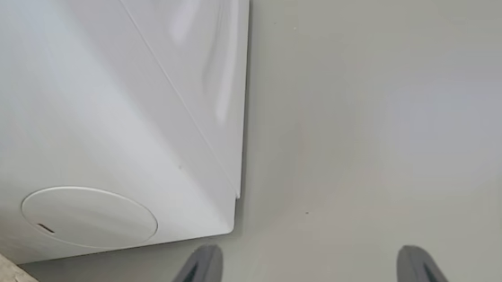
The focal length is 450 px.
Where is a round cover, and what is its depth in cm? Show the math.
Pixel: (88, 217)
Edge pixels: (23, 201), (153, 233)
Size in pixels = sqrt((153 - 23)^2 + (233 - 201)^2) = 134 px
True size ≈ 10.5 cm
Depth = focal length * true size / size in pixels = 450 * 10.5 / 134 = 35.3 cm
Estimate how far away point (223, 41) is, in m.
0.47
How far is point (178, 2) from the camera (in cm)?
35.9
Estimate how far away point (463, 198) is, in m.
0.39
